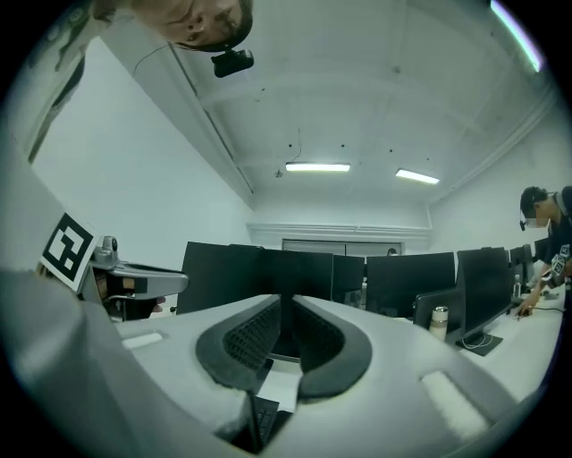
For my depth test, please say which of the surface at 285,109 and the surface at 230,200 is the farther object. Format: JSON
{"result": "surface at 230,200"}
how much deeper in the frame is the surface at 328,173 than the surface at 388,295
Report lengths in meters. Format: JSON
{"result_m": 2.50}
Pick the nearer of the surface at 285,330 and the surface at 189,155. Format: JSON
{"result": "surface at 285,330"}
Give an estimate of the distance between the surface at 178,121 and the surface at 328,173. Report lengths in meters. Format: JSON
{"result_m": 3.17}
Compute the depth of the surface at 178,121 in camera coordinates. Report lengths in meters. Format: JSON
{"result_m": 1.29}
